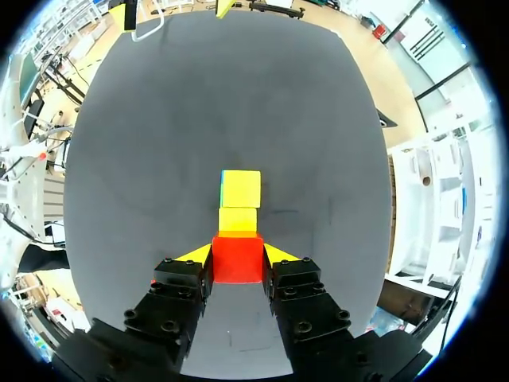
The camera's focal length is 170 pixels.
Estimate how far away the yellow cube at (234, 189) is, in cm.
13.5
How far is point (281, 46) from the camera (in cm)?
26.0
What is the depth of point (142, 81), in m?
0.225
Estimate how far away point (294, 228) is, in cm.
22.0
